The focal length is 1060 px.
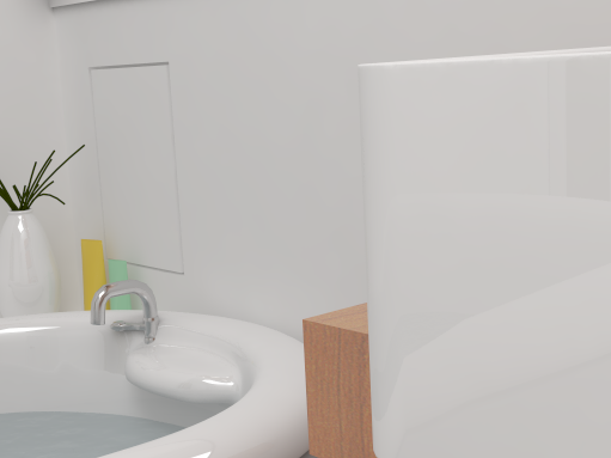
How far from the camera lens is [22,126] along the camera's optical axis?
183 cm

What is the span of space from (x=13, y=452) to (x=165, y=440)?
17.8 inches

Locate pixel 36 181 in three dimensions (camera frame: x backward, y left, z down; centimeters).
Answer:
(-186, 48, -9)

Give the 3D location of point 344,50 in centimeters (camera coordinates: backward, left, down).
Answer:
(-133, -5, -22)

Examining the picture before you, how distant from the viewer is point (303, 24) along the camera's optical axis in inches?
54.5

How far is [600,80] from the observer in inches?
17.7

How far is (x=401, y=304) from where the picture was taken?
1.82 ft

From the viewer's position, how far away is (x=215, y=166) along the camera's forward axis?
1.57m

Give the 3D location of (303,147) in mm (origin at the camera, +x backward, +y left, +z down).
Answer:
(-1420, 4, -108)

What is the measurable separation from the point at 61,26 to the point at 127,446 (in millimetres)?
806

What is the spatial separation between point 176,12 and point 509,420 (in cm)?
119

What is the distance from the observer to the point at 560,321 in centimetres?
48

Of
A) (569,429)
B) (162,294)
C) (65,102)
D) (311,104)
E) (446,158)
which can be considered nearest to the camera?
(569,429)

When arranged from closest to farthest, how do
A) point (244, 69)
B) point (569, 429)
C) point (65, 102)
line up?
1. point (569, 429)
2. point (244, 69)
3. point (65, 102)

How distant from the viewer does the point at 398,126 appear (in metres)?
0.54

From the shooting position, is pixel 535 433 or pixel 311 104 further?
pixel 311 104

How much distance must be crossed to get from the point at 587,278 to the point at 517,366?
60mm

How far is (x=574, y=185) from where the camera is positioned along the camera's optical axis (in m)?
0.47

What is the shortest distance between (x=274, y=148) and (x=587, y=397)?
3.34 ft

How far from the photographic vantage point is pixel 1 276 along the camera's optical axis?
5.69 ft

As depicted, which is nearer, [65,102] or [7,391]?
[7,391]

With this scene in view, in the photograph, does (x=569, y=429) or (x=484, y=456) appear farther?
(x=484, y=456)

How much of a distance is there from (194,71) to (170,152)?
146 mm
